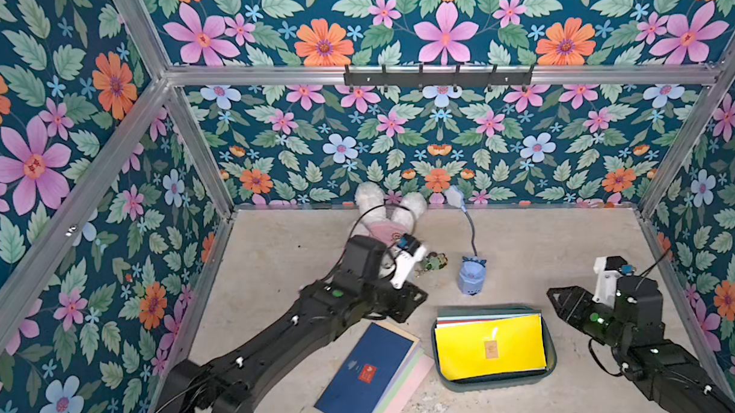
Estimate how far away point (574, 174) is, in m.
1.186
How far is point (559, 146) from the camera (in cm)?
112.0
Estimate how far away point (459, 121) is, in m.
1.057
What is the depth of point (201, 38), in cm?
89.9
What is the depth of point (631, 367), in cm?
61.9
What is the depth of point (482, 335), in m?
0.912
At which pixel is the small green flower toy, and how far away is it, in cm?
(436, 262), 108.6 cm
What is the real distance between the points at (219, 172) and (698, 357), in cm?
123.7
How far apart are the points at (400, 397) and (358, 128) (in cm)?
63.1
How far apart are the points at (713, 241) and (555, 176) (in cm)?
39.6
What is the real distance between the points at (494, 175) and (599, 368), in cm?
60.9
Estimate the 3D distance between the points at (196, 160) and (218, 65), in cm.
27.3
